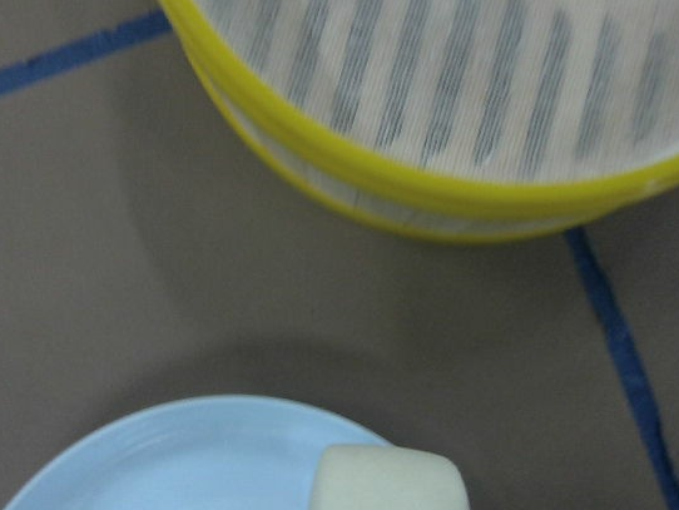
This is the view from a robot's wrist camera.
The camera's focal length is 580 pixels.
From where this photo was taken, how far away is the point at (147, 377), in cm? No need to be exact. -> It's roughly 22 centimeters from the lens.
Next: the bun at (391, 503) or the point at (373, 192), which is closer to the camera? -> Going with the bun at (391, 503).
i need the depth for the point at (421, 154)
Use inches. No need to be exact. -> 8 inches from the camera.
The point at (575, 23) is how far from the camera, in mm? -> Roughly 205 millimeters from the viewpoint.
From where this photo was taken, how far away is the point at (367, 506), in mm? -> Approximately 110 millimeters.
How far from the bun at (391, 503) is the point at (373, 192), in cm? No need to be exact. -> About 9 centimeters apart.
